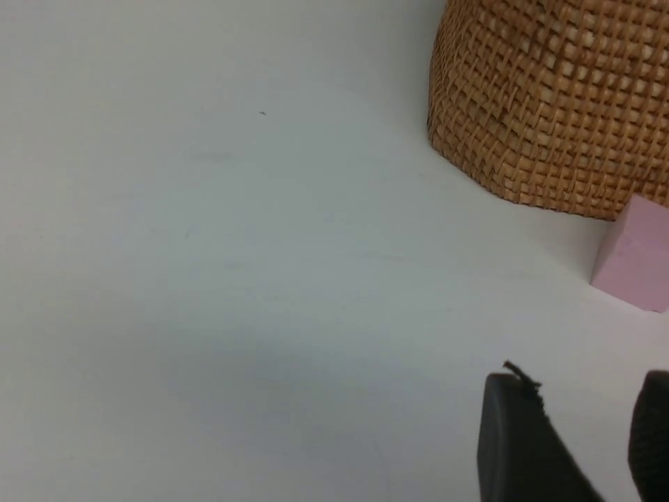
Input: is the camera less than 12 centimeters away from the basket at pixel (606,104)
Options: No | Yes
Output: No
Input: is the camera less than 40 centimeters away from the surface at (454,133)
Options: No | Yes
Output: Yes
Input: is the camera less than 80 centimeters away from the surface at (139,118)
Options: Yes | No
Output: Yes
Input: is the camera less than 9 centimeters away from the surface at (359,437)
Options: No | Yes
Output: No
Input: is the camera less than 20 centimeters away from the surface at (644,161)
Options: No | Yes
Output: No
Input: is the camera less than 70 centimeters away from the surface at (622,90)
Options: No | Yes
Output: Yes
